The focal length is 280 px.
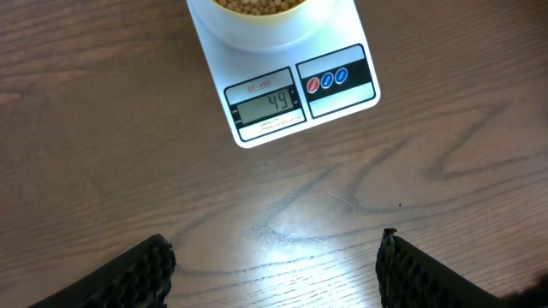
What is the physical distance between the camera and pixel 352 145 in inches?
11.43

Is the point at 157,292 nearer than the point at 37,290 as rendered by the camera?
Yes

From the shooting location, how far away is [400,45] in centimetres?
28.8

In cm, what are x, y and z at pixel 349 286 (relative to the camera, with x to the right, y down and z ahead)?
(7.8, 14.0, 29.4)

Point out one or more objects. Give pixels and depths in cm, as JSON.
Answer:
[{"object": "display", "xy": [267, 104], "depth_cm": 27.0}, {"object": "scale", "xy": [294, 94], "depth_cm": 27.0}]

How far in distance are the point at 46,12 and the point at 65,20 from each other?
0.068 feet

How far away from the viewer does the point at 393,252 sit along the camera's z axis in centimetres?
8.9

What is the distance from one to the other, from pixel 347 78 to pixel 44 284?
379 millimetres

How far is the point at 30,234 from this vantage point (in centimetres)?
28.9

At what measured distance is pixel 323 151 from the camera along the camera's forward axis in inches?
11.42

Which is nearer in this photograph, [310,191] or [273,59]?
[273,59]

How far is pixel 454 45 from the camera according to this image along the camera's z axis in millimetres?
288

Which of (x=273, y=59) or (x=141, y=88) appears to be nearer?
(x=273, y=59)

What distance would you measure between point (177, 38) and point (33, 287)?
0.302 meters

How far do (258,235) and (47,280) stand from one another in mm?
228

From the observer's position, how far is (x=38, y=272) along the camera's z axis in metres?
0.290

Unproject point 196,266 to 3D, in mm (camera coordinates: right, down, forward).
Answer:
(-84, 118, 292)

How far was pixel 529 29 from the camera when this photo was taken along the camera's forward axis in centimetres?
28.9
